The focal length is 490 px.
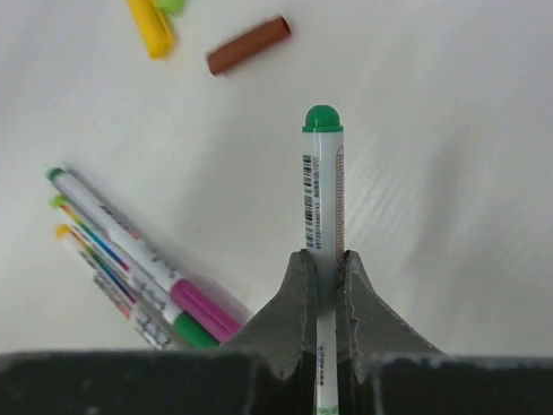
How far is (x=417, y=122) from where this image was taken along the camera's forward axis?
202 millimetres

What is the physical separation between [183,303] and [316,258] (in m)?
0.12

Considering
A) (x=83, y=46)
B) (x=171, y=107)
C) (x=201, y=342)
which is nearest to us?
(x=201, y=342)

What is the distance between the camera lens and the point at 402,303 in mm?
202

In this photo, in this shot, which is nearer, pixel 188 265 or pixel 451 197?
pixel 451 197

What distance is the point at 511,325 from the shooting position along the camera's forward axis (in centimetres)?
18.3

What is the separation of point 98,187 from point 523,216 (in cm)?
21.3

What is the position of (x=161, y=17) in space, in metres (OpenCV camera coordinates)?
(-0.057, -0.096, 0.256)

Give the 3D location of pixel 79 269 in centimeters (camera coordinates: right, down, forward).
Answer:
(-10.5, 3.4, 27.7)

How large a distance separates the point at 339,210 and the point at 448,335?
89 millimetres

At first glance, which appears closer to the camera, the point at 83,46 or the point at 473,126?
the point at 473,126

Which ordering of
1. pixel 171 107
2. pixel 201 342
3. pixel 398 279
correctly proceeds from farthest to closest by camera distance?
pixel 171 107, pixel 201 342, pixel 398 279

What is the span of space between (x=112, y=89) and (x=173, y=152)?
53 mm

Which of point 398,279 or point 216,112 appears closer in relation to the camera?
point 398,279

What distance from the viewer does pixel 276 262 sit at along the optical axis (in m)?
0.23

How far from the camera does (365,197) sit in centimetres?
21.0

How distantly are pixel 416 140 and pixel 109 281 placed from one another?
0.548 feet

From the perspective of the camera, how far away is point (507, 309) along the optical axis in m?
0.18

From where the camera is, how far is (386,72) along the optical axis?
20.9 centimetres

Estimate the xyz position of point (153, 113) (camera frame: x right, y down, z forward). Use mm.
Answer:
(-62, -48, 261)

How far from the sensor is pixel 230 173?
24.0cm

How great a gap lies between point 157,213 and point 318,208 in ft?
0.45

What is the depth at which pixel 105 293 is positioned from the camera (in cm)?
25.7
